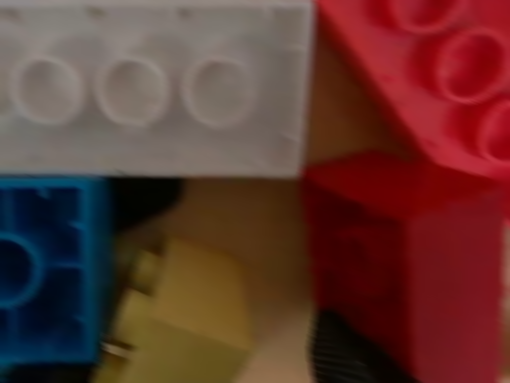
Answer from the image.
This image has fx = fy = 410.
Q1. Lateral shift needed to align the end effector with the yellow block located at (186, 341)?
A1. 4 mm left

